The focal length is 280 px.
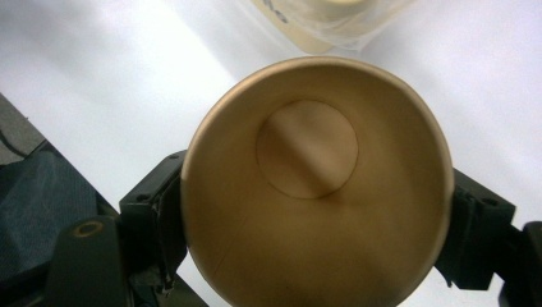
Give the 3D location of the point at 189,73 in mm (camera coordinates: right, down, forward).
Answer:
(-88, -87, 304)

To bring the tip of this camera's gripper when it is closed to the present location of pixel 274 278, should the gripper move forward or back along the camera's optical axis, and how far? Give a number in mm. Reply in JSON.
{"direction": "back", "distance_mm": 23}

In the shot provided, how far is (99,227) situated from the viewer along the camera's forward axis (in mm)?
64

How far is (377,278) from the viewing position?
84mm

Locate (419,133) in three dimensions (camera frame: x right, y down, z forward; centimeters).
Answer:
(4.0, -0.5, 7.4)

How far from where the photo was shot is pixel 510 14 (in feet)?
0.929

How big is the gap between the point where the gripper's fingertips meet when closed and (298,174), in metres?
0.047

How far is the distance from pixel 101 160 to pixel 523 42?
18.58 inches

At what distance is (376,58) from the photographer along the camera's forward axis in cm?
29.4

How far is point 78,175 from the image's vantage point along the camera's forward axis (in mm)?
340

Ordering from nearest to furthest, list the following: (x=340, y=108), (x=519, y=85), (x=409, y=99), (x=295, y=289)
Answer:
1. (x=409, y=99)
2. (x=295, y=289)
3. (x=340, y=108)
4. (x=519, y=85)

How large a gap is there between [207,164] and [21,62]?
36.3 centimetres

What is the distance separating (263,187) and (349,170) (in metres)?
0.048

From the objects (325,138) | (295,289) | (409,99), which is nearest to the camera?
(409,99)

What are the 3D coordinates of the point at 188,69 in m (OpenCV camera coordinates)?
(-0.090, -0.091, 0.304)

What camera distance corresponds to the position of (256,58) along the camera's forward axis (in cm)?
29.9

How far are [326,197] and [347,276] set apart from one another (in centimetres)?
6.9

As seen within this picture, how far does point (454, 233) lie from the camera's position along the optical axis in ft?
0.232

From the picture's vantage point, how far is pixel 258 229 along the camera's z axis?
111 millimetres

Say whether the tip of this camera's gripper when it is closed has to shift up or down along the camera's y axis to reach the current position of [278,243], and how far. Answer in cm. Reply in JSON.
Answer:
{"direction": "down", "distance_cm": 2.8}

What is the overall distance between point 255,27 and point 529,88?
29.5 cm

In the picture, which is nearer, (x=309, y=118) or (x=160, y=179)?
(x=160, y=179)

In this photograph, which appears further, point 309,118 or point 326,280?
point 309,118

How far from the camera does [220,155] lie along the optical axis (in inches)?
3.64

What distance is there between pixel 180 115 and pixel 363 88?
26.2cm

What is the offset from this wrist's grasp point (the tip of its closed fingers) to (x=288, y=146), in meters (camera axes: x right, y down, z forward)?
(0.001, -0.010, 0.042)
